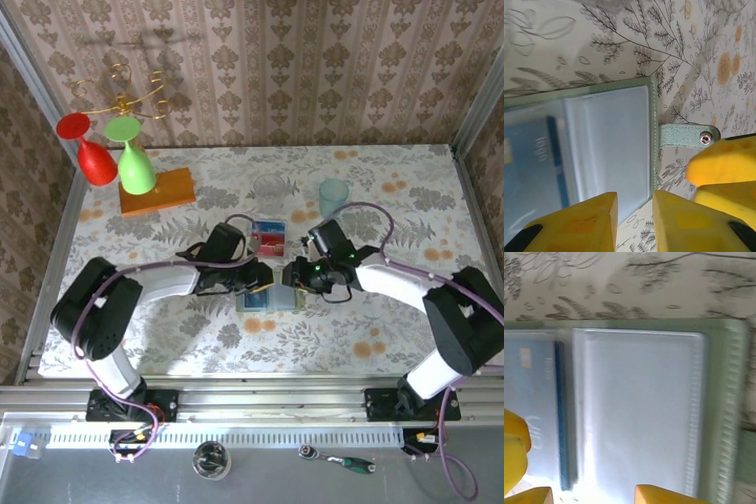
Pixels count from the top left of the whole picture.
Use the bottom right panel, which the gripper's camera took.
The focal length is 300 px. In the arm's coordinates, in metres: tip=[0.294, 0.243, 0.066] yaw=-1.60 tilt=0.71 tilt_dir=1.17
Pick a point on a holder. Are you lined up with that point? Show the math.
Holder: pixel (724, 411)
Going straight down, the gripper lands at: (657, 452)
Offset right in the picture ≈ 0.024 m
Offset up in the picture ≈ 0.022 m
Picture right, in the arm's axes = (cos(yaw), sin(yaw)) = (cos(-1.60), sin(-1.60)) = (-0.029, -1.000)
Picture up, in the arm's axes = (-sin(yaw), cos(yaw)) = (1.000, -0.029)
Move = offset right × picture right + offset up × picture up = 0.024 × (-0.029, -1.000) + 0.022 × (1.000, -0.029) = (0.021, -0.025) m
Target = tip + move = (0.294, 0.243) + (0.021, -0.025) = (0.315, 0.218) m
Distance to move = √(0.021² + (-0.025)²) = 0.033 m
Lined up (within 0.02 m)? 0.033 ≥ 0.02, so no
